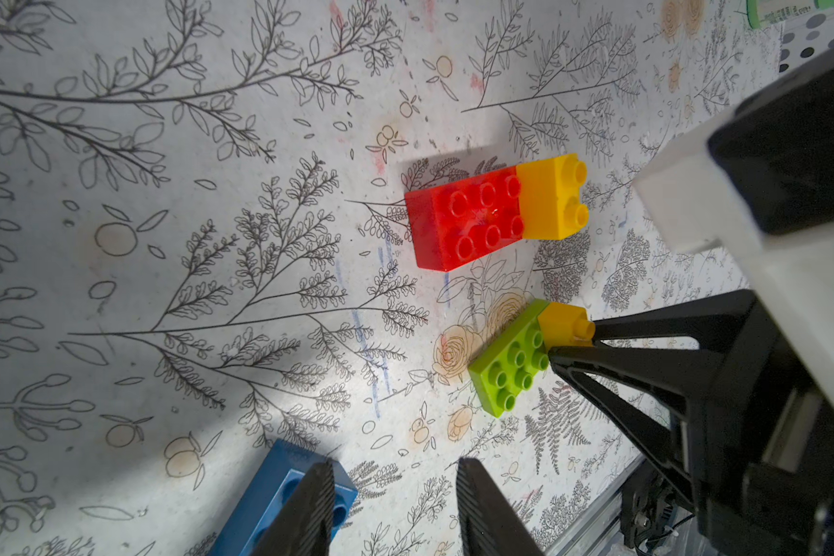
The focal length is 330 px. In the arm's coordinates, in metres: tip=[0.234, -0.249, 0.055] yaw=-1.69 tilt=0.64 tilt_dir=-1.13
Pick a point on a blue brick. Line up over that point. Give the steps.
Blue brick: at (287, 463)
Spot straight below the gripper: (331, 407)
Error right in the picture: about -0.022 m
Error up in the picture: about -0.007 m
Picture right, in the arm's axes = (cos(yaw), sin(yaw)) = (cos(-1.69), sin(-1.69)) = (-0.119, -0.993)
Picture up, in the arm's axes = (-sin(yaw), cos(yaw)) = (0.993, -0.119)
Move = error right * picture right + error up * picture up = -0.022 * (-0.119, -0.993) + (-0.007) * (0.993, -0.119) = (-0.004, 0.023) m
Target = tip + move = (0.234, -0.249) + (-0.004, 0.023) = (0.230, -0.226) m
Distance to move = sqrt((-0.004)^2 + 0.023^2) = 0.023 m
Lined up to begin with (within 0.02 m)? 0.023 >= 0.02, so no
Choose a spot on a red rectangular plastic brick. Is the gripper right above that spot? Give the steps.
Red rectangular plastic brick: at (463, 217)
Spot straight below the gripper: (331, 407)
Error right in the picture: about 0.051 m
Error up in the picture: about 0.073 m
Picture right, in the arm's axes = (cos(yaw), sin(yaw)) = (cos(-1.69), sin(-1.69)) = (-0.119, -0.993)
Picture up, in the arm's axes = (-sin(yaw), cos(yaw)) = (0.993, -0.119)
Move = error right * picture right + error up * picture up = 0.051 * (-0.119, -0.993) + 0.073 * (0.993, -0.119) = (0.066, -0.059) m
Target = tip + move = (0.234, -0.249) + (0.066, -0.059) = (0.300, -0.308) m
Distance to move = sqrt(0.066^2 + (-0.059)^2) = 0.089 m
Lined up (within 0.02 m)? 0.089 >= 0.02, so no
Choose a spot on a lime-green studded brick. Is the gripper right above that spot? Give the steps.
Lime-green studded brick: at (511, 361)
Spot straight below the gripper: (331, 407)
Error right in the picture: about 0.097 m
Error up in the picture: about 0.004 m
Picture right, in the arm's axes = (cos(yaw), sin(yaw)) = (cos(-1.69), sin(-1.69)) = (-0.119, -0.993)
Picture up, in the arm's axes = (-sin(yaw), cos(yaw)) = (0.993, -0.119)
Move = error right * picture right + error up * picture up = 0.097 * (-0.119, -0.993) + 0.004 * (0.993, -0.119) = (-0.008, -0.097) m
Target = tip + move = (0.234, -0.249) + (-0.008, -0.097) = (0.226, -0.346) m
Distance to move = sqrt((-0.008)^2 + (-0.097)^2) = 0.097 m
Lined up (within 0.02 m)? 0.097 >= 0.02, so no
